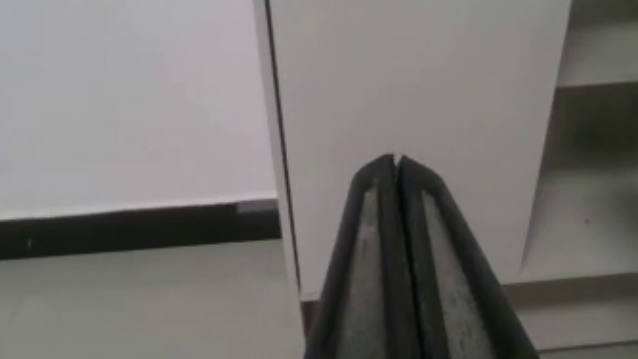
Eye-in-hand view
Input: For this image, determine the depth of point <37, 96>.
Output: 0.693m from the camera.
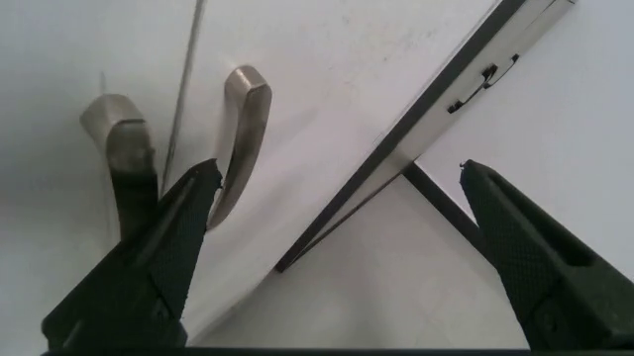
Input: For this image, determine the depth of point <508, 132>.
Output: 0.932m from the camera.
